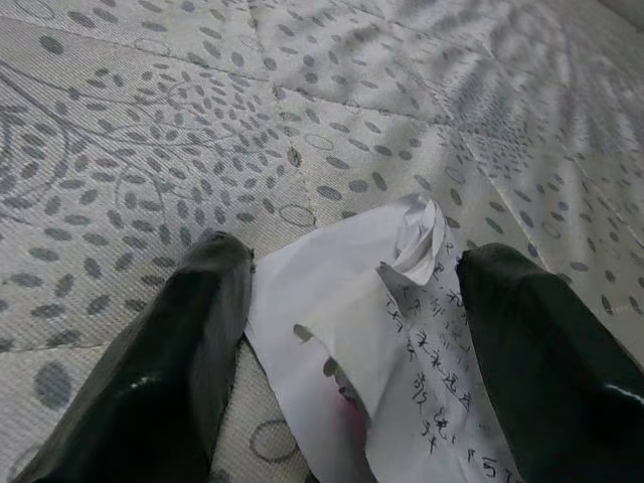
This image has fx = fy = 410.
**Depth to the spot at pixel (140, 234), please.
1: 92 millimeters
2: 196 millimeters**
1

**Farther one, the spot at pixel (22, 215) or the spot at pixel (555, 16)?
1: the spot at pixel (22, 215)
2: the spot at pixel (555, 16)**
2

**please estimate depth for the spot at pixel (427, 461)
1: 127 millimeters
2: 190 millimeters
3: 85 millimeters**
3

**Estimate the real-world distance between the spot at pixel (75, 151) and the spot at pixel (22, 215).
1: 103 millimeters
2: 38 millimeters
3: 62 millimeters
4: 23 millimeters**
4

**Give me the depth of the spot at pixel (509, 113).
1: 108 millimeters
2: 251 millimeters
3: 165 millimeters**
2

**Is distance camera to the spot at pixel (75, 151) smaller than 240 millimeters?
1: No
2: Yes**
2

